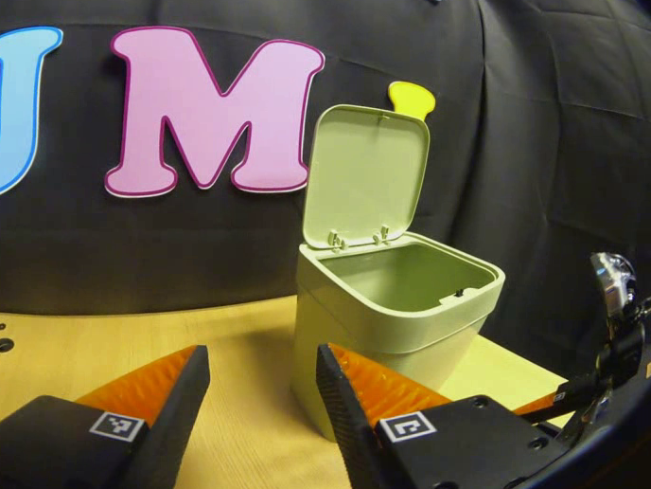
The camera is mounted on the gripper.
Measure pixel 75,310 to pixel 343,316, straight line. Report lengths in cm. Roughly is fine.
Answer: roughly 52 cm
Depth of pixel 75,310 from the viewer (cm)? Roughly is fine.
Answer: Looks like 43 cm.
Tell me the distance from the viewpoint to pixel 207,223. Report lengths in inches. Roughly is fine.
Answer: 19 in from the camera.
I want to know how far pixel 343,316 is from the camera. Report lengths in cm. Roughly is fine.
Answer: The depth is 28 cm.
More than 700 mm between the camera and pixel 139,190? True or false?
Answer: False.
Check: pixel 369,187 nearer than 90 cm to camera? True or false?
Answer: True.
